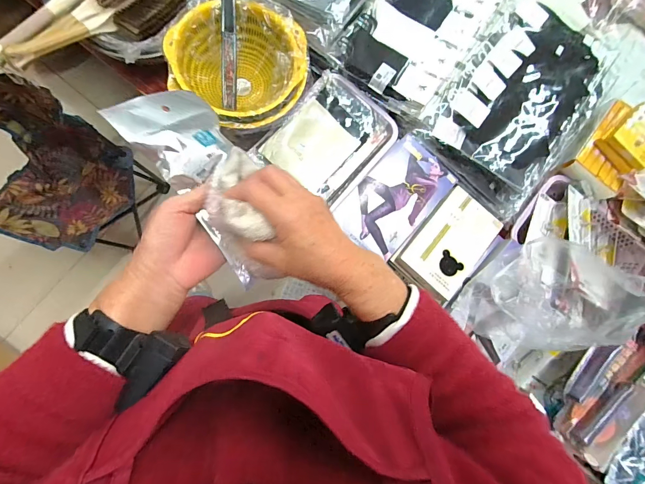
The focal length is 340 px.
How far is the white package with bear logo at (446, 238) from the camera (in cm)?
72.9
